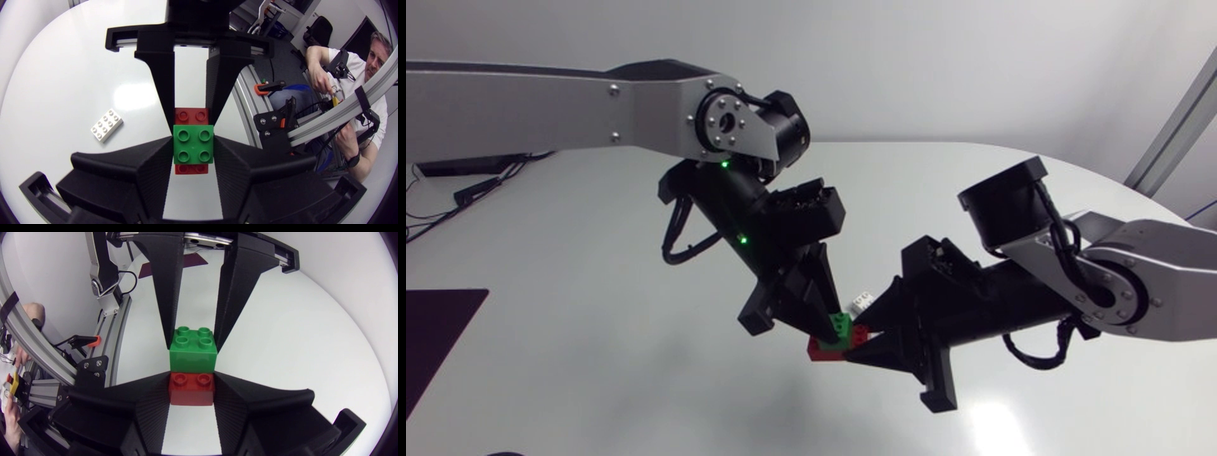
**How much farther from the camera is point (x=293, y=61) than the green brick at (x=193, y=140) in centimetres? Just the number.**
185.7

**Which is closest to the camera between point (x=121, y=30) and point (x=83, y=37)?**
point (x=121, y=30)

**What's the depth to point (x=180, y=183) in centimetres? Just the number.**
22.8

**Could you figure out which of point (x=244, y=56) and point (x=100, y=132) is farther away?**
point (x=100, y=132)

